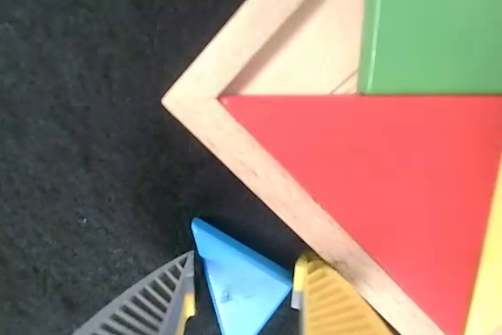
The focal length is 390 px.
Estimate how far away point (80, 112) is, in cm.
10.6
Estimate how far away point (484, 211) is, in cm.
10.1
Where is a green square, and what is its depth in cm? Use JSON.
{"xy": [438, 43], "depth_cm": 9.1}
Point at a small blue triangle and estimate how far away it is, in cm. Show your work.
Pixel: (238, 283)
Edges: (209, 292), (285, 270)
Size in pixels = sqrt((285 - 209)^2 + (292 - 270)^2) = 79 px
Physical size ≈ 2.3 cm
Distance from the camera = focal length * physical size / size in pixels = 390 * 2.3 / 79 = 11.4 cm
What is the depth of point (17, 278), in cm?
12.7
